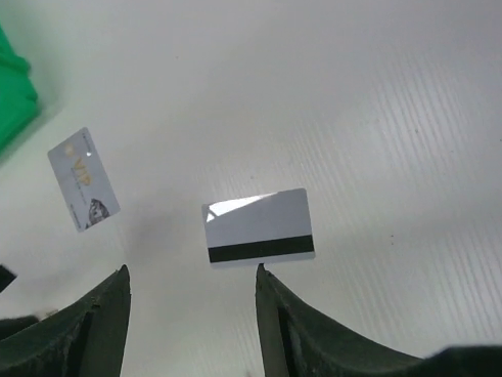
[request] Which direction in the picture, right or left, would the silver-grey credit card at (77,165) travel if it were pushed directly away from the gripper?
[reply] Left.
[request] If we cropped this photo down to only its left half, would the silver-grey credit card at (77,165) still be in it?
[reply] Yes.
